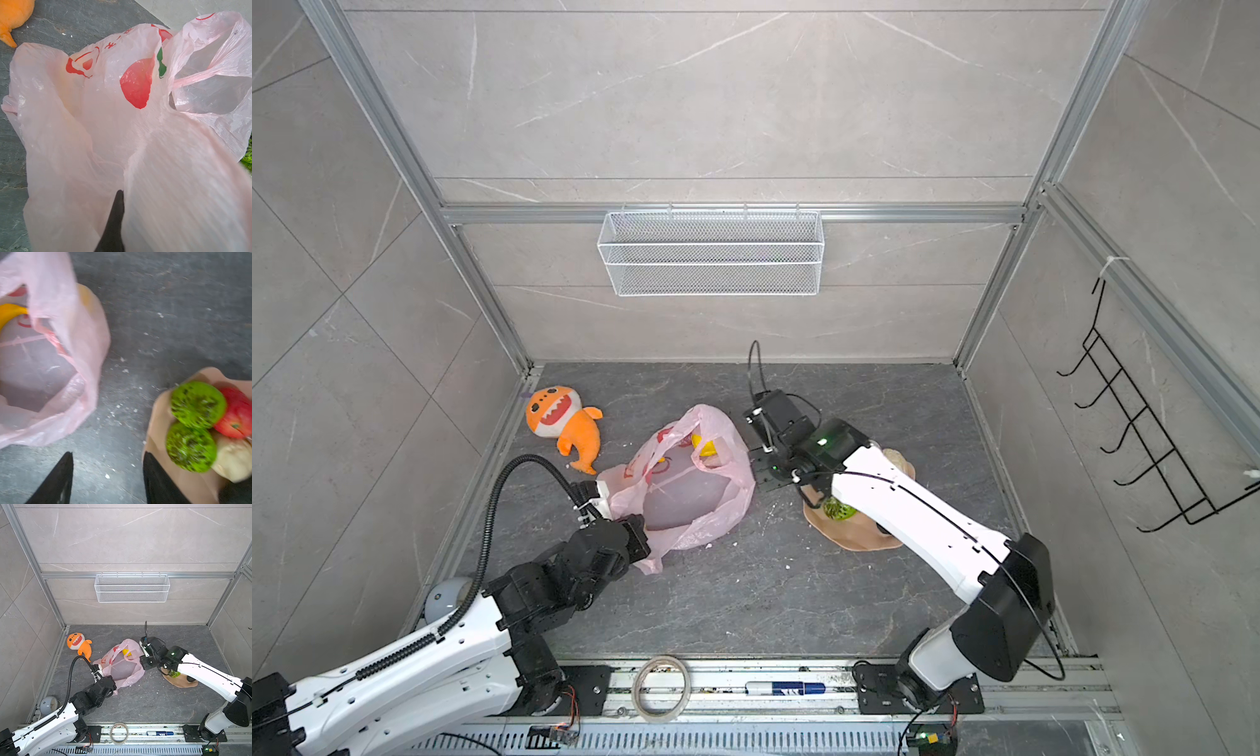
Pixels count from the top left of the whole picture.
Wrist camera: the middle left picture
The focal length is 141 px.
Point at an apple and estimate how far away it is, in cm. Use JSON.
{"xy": [239, 413], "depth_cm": 20.7}
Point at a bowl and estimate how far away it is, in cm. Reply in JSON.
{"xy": [205, 374], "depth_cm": 23.6}
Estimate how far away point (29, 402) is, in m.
0.303
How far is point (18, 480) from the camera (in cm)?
28.6
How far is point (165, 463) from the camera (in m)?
0.262
